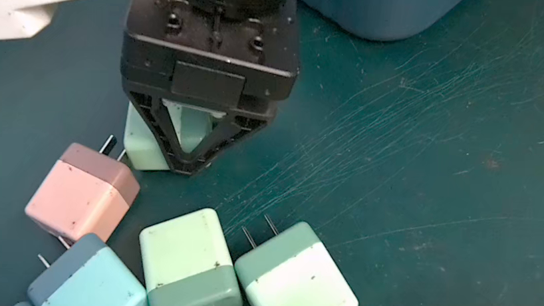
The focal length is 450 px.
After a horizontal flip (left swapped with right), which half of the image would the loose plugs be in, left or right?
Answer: Right
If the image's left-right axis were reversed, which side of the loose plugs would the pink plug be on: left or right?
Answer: Right
